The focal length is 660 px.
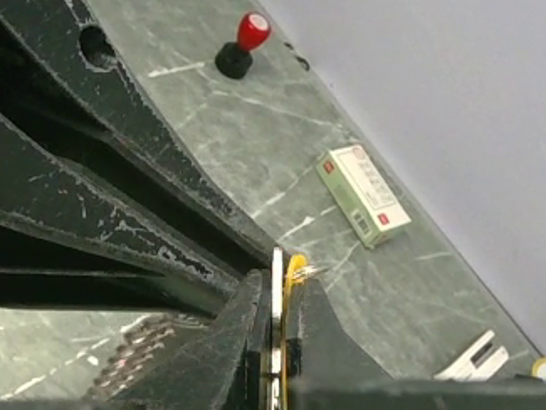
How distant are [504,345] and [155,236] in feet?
2.307

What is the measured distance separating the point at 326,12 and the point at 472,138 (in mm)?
246

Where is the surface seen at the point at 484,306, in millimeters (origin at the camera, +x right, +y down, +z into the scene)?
(254, 122, 777)

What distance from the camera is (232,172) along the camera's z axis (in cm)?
69.7

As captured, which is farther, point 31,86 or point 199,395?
point 31,86

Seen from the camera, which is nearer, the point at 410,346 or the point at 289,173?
the point at 410,346

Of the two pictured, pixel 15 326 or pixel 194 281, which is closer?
pixel 194 281

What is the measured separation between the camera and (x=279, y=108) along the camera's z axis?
78.9cm

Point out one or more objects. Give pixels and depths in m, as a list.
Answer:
- keys (274, 321): 0.112 m

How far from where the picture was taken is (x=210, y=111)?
2.390 feet

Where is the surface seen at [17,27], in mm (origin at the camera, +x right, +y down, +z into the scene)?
(-45, -31, 119)

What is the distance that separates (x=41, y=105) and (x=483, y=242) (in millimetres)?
736

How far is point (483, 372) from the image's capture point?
67.9 cm

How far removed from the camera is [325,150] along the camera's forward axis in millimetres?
787

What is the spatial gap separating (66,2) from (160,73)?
61.0cm

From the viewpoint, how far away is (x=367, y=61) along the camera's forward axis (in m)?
0.819

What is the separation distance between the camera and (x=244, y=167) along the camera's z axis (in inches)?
27.89

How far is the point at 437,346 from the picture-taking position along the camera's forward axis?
2.313 feet
